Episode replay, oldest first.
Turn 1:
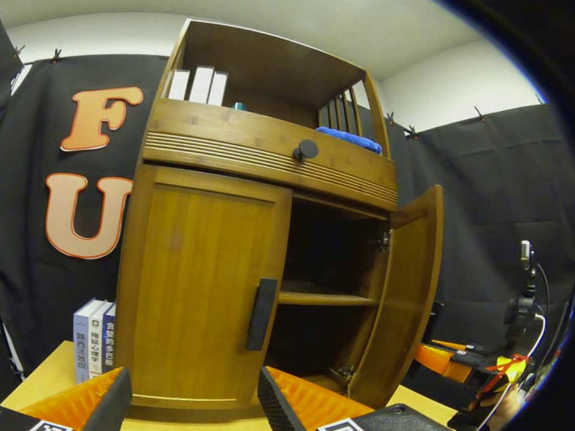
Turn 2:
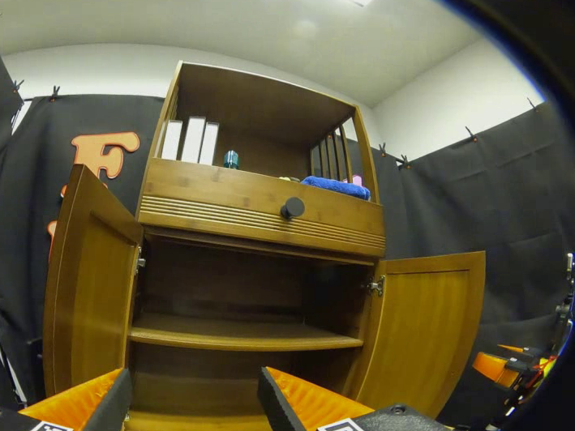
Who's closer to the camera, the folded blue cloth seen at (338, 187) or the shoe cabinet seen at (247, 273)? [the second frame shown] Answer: folded blue cloth
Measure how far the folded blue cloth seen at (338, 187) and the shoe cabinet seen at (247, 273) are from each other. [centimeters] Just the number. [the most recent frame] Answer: 41.1
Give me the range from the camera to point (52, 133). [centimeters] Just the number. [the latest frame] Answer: 65.9
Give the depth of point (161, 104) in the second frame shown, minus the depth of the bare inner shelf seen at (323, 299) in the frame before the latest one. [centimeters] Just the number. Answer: 38.4
